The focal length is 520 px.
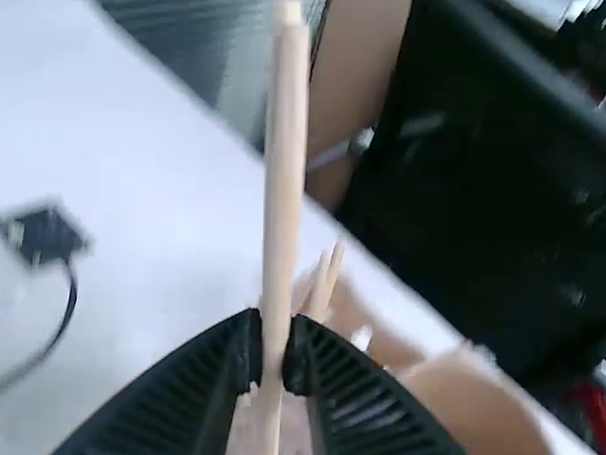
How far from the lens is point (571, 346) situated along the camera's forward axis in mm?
659

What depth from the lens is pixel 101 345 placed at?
36.7cm

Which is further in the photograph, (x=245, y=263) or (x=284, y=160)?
(x=245, y=263)

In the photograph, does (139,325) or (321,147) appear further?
(321,147)

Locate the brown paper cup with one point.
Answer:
[490, 415]

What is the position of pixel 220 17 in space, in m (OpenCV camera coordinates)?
(-0.147, -0.374, 0.943)

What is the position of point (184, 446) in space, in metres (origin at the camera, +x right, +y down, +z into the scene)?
(-0.020, 0.037, 0.087)

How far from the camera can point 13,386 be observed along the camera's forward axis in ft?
1.09

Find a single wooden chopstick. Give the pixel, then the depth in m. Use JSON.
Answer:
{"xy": [284, 183], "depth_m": 0.120}

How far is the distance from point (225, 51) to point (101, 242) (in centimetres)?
68.0

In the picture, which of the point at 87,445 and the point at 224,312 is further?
the point at 224,312

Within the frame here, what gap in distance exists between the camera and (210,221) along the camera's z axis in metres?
0.47

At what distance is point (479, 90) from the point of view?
1.978 ft

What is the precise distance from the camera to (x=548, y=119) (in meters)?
0.55

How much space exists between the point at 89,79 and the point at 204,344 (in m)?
0.51

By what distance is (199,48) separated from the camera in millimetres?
951

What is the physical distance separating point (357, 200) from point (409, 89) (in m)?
0.19

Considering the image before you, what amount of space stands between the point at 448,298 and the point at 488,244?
10.7 centimetres

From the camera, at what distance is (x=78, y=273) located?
397 mm
